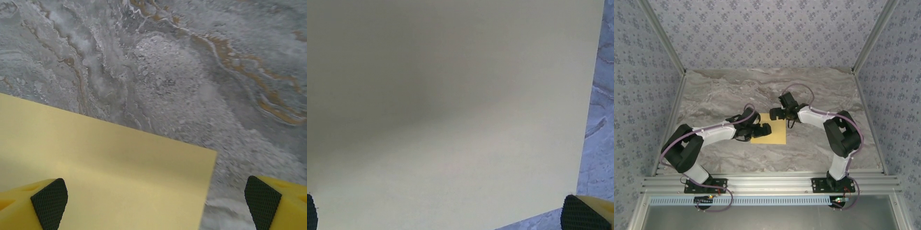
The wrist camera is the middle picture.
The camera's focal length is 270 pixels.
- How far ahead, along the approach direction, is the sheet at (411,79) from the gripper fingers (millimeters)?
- 40 millimeters
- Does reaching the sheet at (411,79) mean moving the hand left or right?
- left
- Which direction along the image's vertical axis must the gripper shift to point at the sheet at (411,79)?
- up
